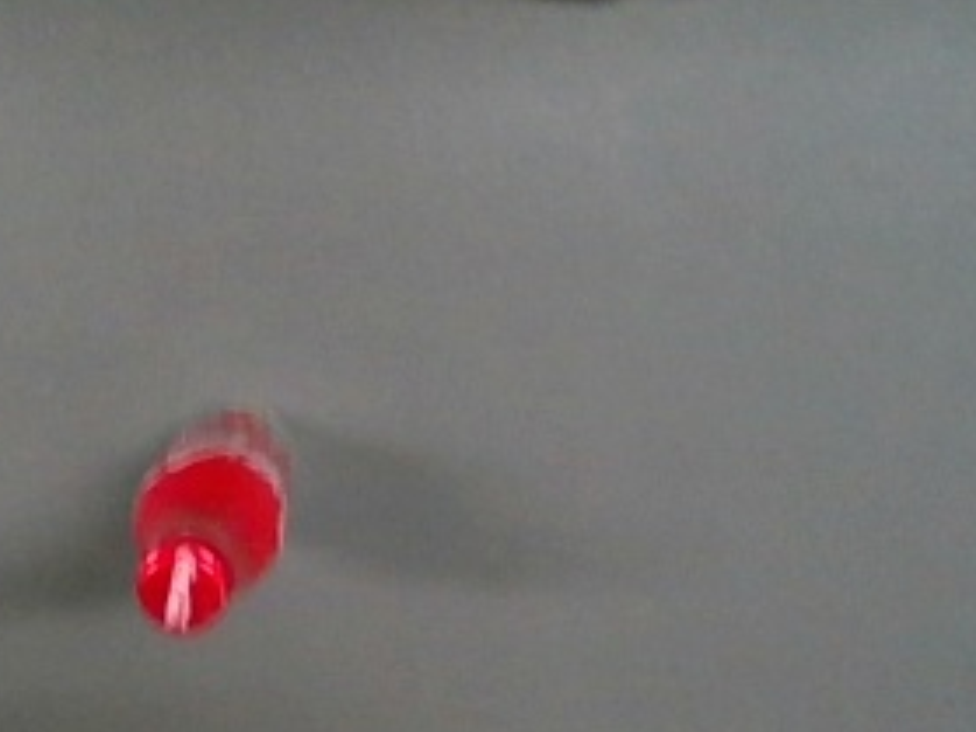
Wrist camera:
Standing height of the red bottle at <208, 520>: 0.187 m
